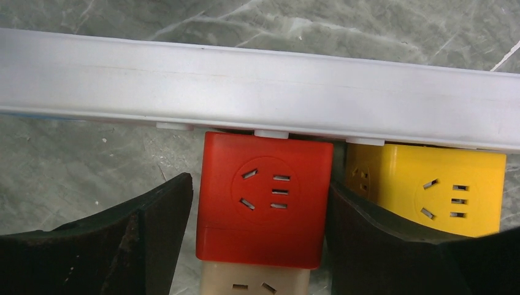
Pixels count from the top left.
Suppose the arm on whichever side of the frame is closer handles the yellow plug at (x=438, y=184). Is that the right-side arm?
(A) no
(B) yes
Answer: B
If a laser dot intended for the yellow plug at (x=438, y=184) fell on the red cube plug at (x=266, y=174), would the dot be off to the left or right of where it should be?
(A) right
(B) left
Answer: B
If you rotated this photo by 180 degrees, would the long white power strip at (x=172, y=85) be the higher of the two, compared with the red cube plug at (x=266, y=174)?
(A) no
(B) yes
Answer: A
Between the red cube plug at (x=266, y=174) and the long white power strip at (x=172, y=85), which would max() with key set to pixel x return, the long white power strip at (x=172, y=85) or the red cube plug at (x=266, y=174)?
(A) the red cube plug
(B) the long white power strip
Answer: A
